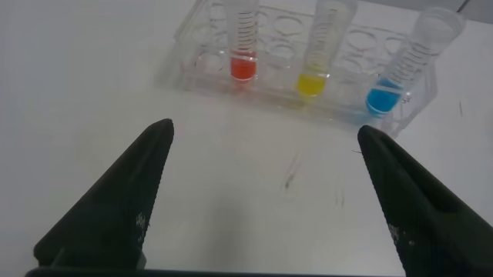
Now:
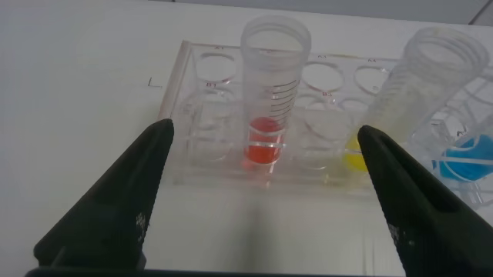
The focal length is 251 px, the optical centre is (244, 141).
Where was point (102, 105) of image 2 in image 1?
[143, 39]
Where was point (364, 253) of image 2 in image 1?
[298, 152]
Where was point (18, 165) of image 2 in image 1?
[86, 69]
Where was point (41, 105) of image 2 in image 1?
[104, 35]
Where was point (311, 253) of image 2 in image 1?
[262, 146]
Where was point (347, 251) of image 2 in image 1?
[286, 149]
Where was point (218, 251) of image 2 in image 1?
[202, 134]
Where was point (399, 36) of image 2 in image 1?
[385, 19]
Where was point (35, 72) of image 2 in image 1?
[102, 13]
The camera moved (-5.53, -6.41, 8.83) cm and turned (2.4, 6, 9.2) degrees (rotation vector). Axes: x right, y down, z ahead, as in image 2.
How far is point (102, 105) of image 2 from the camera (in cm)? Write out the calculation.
In image 1: (143, 39)
Lens distortion: small
With the camera's turn undone = (143, 39) rotated by (-2.4, -6, -9.2) degrees = (98, 66)
Shift in y = 66 − 105 = -39 px
Pixels from centre = 66 − 141 = -75 px
Depth = (focal length × move down − pixels from centre × move ahead) / shift = (251 × (-6.41) − (-75) × 8.83) / (-39) = (-1608.91 − (-662.25)) / (-39) = -946.66 / (-39) = 24.3 cm
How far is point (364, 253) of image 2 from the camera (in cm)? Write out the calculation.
In image 1: (298, 152)
Lens distortion: small
With the camera's turn undone = (298, 152) rotated by (-2.4, -6, -9.2) degrees = (273, 156)
Shift in y = 156 − 253 = -97 px
Pixels from centre = 156 − 141 = 15 px
Depth = (focal length × move down − pixels from centre × move ahead) / shift = (251 × (-6.41) − 15 × 8.83) / (-97) = (-1608.91 − 132.45) / (-97) = -1741.36 / (-97) = 18.0 cm
